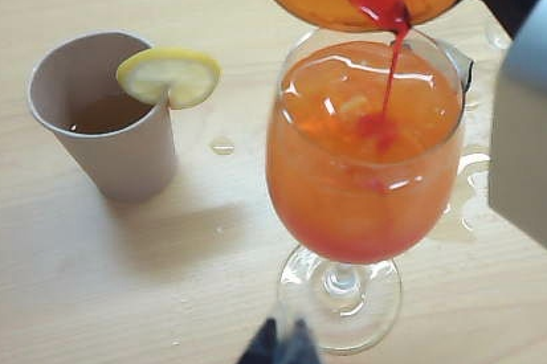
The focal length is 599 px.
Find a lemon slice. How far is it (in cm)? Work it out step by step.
Location: (168, 74)
Edge pixels: (116, 74), (218, 81)
Size in the image = √((218 - 116)² + (81 - 74)²) = 102 px
Actual size ≈ 5.3 cm
Depth = focal length · actual size / size in the image = 599 · 5.3 / 102 = 31.1 cm
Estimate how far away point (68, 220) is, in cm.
38.2
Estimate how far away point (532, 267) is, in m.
0.38
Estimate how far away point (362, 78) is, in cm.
21.9
